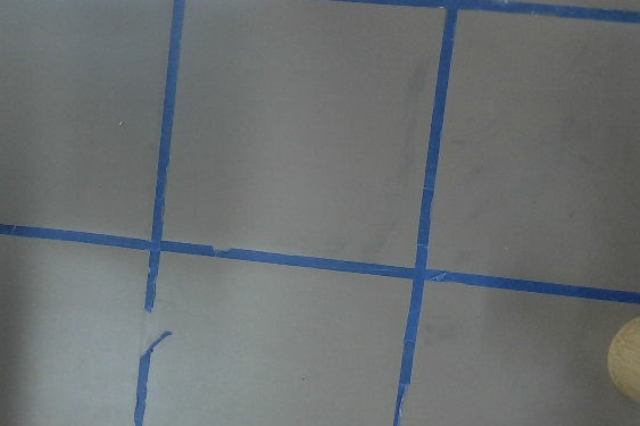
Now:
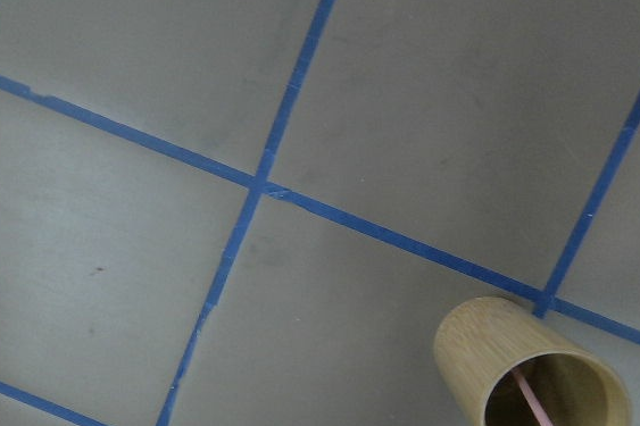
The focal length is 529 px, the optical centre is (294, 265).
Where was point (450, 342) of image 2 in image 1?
[633, 363]
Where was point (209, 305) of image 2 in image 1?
[404, 385]
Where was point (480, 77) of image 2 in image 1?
[580, 140]
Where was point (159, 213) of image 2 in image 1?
[342, 319]
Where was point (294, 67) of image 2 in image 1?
[426, 173]
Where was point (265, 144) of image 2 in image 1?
[417, 240]
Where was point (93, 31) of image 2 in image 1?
[255, 189]
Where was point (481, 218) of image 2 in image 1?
[616, 251]
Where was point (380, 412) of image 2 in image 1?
out of view
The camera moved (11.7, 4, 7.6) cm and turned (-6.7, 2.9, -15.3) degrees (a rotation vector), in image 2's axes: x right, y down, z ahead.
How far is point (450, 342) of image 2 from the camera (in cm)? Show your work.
In image 1: (633, 363)
Lens distortion: small
Without the rotation = (633, 363) rotated by (6.7, -2.9, 15.3) degrees = (562, 377)
Disparity in x = 562 − 450 = 112 px
Pixels from centre = 562 − 294 = 268 px
Depth = (focal length × move right − pixels from centre × move ahead) / disparity = (529 × 11.7 − 268 × 7.6) / 112 = (6189.3 − 2036.8) / 112 = 4152.5 / 112 = 37.1 cm
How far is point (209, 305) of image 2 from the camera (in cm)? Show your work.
In image 1: (404, 385)
Lens distortion: small
Without the rotation = (404, 385) rotated by (6.7, -2.9, 15.3) degrees = (348, 342)
Disparity in x = 348 − 209 = 139 px
Pixels from centre = 348 − 294 = 54 px
Depth = (focal length × move right − pixels from centre × move ahead) / disparity = (529 × 11.7 − 54 × 7.6) / 139 = (6189.3 − 410.4) / 139 = 5778.9 / 139 = 41.6 cm
